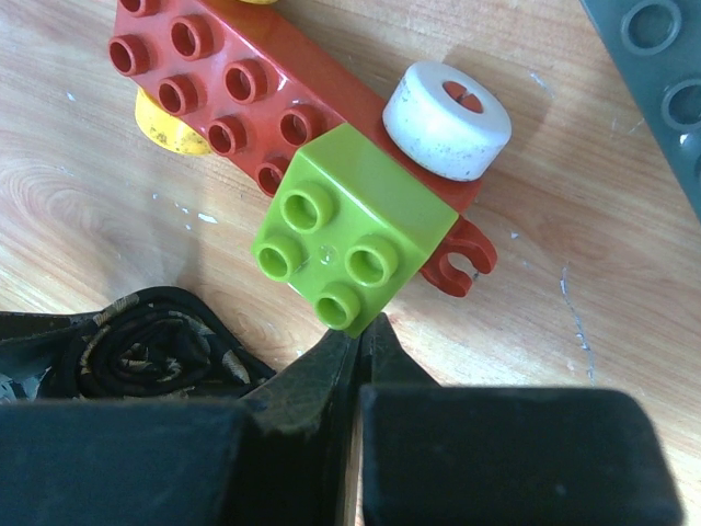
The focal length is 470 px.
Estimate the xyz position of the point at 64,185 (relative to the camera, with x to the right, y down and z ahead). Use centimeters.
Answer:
(-12.9, -3.5, 22.1)

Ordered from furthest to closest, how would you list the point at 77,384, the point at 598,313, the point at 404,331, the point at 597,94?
the point at 77,384 > the point at 404,331 > the point at 598,313 > the point at 597,94

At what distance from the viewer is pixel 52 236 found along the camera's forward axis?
0.251 metres

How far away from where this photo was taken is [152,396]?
199mm

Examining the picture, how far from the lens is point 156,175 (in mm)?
186

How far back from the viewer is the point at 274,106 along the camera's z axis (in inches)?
4.23

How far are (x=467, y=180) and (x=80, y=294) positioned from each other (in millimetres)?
245

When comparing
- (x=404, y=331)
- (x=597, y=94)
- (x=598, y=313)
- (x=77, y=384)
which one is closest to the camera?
(x=597, y=94)

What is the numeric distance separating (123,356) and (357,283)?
15.0 centimetres

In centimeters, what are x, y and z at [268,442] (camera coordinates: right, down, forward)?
(-0.7, 1.6, 4.4)

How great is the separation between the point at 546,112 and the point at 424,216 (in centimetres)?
4.3

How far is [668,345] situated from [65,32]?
0.218 meters

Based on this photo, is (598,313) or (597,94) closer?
(597,94)

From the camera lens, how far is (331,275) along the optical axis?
0.323 feet

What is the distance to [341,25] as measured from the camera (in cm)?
12.0

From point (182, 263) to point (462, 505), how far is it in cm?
19.6

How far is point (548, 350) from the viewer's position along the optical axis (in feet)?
0.457

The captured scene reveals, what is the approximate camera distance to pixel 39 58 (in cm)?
18.4

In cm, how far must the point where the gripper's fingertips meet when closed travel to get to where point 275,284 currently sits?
5.0

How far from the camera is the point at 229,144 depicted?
0.119 meters

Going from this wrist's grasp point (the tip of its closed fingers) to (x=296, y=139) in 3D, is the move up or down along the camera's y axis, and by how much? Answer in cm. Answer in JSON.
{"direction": "up", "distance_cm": 4.5}

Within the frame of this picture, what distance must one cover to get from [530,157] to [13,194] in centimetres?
25.3

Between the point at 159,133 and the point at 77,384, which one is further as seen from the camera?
the point at 77,384

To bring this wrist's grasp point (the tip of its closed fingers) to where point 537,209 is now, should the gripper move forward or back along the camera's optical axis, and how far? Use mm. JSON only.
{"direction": "back", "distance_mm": 30}

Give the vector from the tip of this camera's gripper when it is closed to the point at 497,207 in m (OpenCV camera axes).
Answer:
(0.035, -0.032, -0.025)

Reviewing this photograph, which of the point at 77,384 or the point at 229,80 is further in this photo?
the point at 77,384

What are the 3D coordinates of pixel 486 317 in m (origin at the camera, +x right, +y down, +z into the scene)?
(0.043, 0.017, 0.144)
